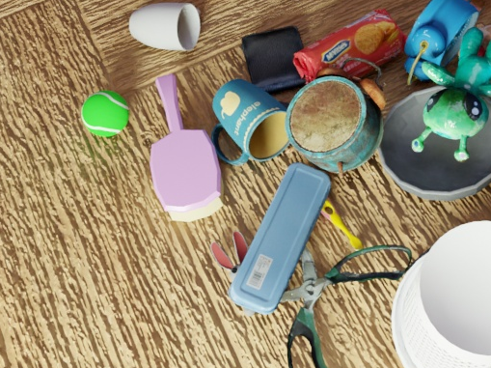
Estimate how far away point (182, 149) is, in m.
1.20
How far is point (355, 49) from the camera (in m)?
1.23
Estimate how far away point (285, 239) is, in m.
1.10
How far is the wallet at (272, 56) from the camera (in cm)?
130.9
